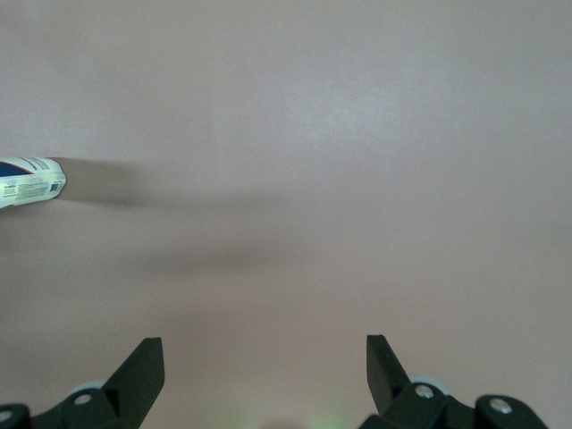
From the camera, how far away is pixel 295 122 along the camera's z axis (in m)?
0.587

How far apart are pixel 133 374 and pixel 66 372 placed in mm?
714

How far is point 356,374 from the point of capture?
68.1 cm

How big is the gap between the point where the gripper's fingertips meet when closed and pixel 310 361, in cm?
56.1

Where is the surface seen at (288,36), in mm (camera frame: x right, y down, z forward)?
(0, -293, 560)

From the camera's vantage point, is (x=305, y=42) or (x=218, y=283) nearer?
(x=305, y=42)

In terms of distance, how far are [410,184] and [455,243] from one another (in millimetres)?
141

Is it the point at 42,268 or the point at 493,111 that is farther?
the point at 42,268

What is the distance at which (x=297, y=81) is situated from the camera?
1.883ft

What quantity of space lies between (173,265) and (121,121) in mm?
266

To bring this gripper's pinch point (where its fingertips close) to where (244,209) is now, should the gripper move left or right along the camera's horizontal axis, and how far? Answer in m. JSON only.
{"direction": "left", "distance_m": 0.067}

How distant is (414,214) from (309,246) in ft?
0.643

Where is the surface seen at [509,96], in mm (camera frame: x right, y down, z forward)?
(377, -202, 581)

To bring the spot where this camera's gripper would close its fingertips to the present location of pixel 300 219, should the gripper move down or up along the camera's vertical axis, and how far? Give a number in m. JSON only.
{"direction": "up", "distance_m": 0.054}

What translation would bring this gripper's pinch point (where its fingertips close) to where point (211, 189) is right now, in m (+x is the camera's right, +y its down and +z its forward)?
(-0.124, -0.105, 0.444)

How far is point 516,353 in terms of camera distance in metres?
0.675

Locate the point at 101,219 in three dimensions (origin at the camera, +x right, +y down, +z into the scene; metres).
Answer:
(-0.334, 0.006, 0.616)

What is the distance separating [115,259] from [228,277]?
0.208m

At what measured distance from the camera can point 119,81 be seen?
571 mm

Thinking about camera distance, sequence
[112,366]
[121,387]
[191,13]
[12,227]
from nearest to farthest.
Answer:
[121,387], [191,13], [12,227], [112,366]

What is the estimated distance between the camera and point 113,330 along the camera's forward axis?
2.158ft

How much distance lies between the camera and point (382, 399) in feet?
0.430

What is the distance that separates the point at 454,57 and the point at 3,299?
0.914 meters

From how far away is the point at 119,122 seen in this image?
0.584 metres

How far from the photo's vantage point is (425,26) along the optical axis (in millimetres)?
559

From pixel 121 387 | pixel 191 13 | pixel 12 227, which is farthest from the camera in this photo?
pixel 12 227
